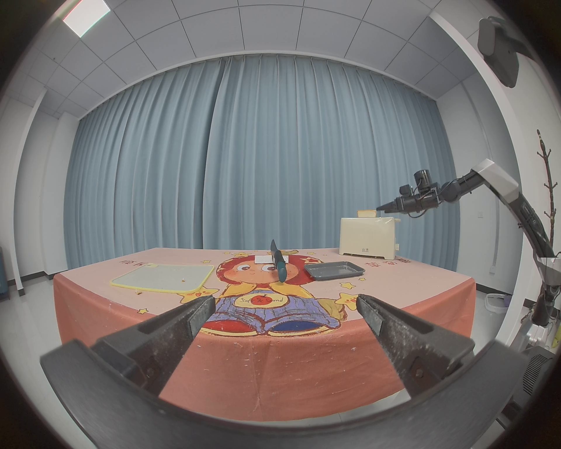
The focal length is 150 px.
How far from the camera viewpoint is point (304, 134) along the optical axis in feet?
4.11

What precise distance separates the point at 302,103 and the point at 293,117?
0.21 meters

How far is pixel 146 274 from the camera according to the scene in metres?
0.33

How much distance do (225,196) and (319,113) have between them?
1183 mm

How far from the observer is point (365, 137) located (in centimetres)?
127.4

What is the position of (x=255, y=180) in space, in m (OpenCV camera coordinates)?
(-0.197, -0.357, 1.236)

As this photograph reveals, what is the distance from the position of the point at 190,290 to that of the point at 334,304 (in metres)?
0.29

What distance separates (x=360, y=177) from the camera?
1.28 metres

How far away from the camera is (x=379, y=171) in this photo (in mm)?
1279

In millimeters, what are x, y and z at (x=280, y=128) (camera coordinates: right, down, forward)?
(14, -867, 1249)

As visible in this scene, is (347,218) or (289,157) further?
(289,157)

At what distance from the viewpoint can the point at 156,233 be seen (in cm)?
121.1

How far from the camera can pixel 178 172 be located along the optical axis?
1181 millimetres

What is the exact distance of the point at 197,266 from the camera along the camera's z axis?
44.8 cm

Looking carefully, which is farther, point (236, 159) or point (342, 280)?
point (236, 159)

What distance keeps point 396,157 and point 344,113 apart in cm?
71.4

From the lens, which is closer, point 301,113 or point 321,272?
point 321,272

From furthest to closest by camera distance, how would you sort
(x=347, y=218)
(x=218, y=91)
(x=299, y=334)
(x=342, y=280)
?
(x=218, y=91) → (x=347, y=218) → (x=342, y=280) → (x=299, y=334)

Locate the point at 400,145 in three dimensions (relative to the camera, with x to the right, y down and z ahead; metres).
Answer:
(1.319, -0.854, 1.273)

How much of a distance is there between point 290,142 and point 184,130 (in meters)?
1.03

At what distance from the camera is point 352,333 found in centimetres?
17.1

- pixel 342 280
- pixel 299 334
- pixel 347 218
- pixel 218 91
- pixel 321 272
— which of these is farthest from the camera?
pixel 218 91

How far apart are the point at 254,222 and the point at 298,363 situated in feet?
3.62
